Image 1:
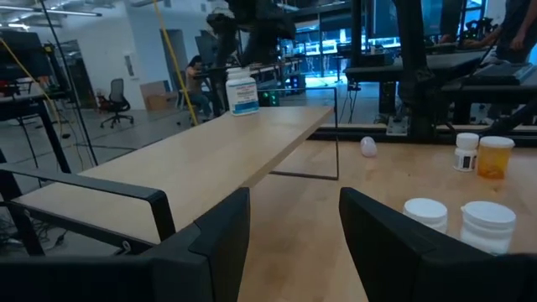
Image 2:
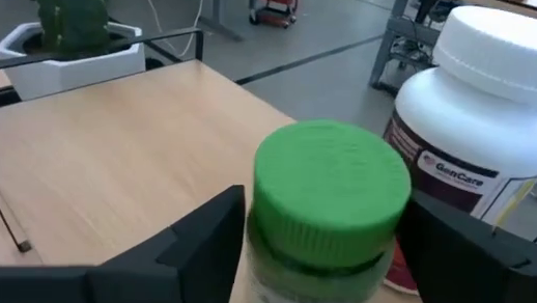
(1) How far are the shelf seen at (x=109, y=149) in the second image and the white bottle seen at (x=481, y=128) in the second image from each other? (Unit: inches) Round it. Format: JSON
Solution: {"estimate_in": 9}
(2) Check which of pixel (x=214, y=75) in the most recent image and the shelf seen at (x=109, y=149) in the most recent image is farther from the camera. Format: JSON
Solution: {"estimate": "pixel (x=214, y=75) in the most recent image"}
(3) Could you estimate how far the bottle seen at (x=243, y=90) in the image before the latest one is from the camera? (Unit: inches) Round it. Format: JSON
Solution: {"estimate_in": 19}
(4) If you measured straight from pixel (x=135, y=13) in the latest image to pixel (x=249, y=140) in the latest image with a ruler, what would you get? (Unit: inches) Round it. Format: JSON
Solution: {"estimate_in": 136}
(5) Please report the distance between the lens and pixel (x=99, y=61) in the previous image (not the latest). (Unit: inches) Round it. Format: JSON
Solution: {"estimate_in": 194}
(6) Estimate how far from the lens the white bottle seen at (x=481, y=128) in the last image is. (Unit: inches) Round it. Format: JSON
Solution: {"estimate_in": 4}
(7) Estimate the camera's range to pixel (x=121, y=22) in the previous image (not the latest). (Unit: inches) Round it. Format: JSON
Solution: {"estimate_in": 192}
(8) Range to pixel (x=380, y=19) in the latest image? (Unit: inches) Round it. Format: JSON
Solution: {"estimate_in": 162}
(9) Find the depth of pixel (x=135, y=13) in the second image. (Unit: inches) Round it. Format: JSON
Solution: {"estimate_in": 126}
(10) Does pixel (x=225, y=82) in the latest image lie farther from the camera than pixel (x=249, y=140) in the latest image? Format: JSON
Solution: {"estimate": true}
